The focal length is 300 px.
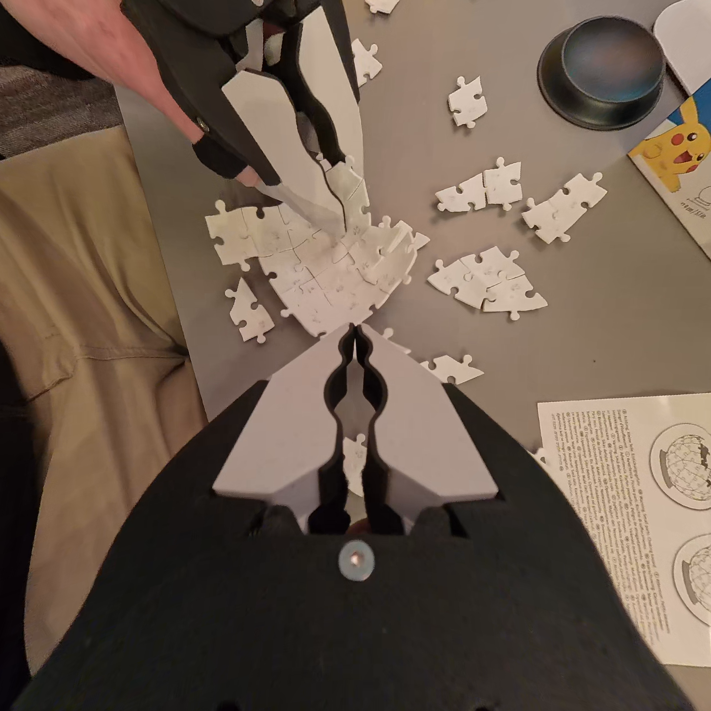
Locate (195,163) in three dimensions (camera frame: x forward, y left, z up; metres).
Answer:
(0.222, 0.119, 0.143)

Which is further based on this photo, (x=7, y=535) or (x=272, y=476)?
(x=7, y=535)

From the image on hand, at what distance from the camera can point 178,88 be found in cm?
11.6

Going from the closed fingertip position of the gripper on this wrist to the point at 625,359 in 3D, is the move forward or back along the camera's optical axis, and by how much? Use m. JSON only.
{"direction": "forward", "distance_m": 0.045}

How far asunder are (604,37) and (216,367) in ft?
1.19

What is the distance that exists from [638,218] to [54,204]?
0.42 m

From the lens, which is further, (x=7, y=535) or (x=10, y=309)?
(x=10, y=309)

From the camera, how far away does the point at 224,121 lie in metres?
0.13

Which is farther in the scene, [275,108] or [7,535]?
[7,535]

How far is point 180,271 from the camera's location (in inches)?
8.31

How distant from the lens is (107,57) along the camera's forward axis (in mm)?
131

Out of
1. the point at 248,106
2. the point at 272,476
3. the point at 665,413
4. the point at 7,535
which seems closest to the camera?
the point at 272,476

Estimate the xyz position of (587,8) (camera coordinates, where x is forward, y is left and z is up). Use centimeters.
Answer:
(23.4, -18.2, 27.3)

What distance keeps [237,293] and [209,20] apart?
128 mm

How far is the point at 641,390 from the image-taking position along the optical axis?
195 mm

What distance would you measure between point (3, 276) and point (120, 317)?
0.240ft

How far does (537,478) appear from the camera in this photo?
0.07 meters

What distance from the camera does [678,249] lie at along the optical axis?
0.679 ft

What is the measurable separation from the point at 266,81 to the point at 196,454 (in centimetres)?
15.8

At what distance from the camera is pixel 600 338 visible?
0.656 feet

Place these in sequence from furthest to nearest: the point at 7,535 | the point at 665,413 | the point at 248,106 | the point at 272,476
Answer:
the point at 665,413
the point at 7,535
the point at 248,106
the point at 272,476

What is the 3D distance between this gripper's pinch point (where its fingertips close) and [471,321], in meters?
0.09

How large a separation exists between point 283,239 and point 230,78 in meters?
0.09

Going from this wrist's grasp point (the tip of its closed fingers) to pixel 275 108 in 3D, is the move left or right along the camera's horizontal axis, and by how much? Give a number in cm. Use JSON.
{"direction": "left", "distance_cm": 3.8}

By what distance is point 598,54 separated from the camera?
0.703 feet

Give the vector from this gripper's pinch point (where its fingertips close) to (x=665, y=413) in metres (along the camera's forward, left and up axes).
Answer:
(0.039, -0.198, -0.052)

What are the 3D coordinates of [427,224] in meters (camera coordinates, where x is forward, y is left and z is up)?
(0.213, -0.052, 0.094)
